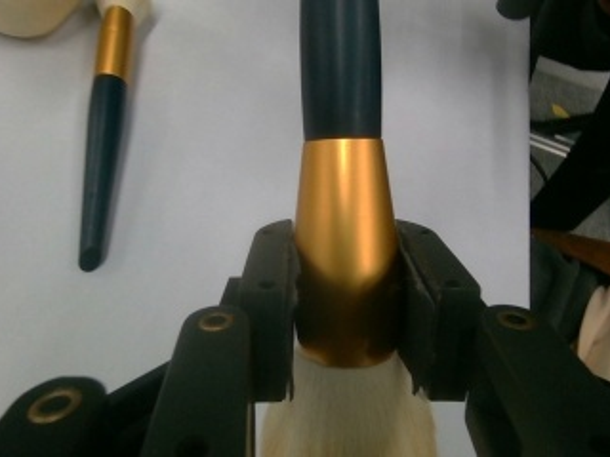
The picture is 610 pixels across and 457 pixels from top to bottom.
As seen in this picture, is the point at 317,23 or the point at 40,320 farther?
the point at 40,320

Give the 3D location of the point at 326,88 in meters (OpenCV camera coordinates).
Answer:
(0.004, -0.025, 0.075)

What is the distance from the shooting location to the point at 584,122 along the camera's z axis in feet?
4.268

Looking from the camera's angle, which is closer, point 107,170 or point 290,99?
point 107,170

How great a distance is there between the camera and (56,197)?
18.8 centimetres

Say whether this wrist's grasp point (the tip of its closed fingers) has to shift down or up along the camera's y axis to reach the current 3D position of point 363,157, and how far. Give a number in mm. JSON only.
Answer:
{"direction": "up", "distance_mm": 21}

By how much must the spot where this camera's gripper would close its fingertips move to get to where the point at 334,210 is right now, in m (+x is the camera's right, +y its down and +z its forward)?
(-0.004, -0.011, -0.037)

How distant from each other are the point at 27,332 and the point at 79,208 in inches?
2.25

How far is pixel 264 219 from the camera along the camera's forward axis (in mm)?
209

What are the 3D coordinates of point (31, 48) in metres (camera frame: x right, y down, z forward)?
(-0.147, -0.097, 0.221)

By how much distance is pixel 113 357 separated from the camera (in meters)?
0.165

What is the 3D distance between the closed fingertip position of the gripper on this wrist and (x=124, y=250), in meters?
0.115

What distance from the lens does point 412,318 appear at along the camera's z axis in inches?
2.91

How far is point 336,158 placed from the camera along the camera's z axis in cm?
7.6

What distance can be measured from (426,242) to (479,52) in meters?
0.294

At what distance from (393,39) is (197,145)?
0.569 ft

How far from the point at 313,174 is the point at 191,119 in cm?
16.8

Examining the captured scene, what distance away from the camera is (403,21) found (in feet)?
1.023

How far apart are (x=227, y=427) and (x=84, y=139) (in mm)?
200

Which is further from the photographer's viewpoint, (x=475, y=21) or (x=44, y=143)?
(x=475, y=21)

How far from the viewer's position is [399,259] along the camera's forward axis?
8.1cm

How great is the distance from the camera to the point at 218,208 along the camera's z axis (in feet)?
0.674

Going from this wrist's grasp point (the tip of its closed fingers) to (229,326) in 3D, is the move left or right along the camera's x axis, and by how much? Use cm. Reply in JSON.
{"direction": "left", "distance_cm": 2.0}

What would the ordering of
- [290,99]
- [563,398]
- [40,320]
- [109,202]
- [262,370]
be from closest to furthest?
[563,398]
[262,370]
[40,320]
[109,202]
[290,99]

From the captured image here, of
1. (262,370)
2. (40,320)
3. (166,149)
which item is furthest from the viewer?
(166,149)

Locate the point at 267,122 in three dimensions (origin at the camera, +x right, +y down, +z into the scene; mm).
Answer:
(-21, -61, 237)
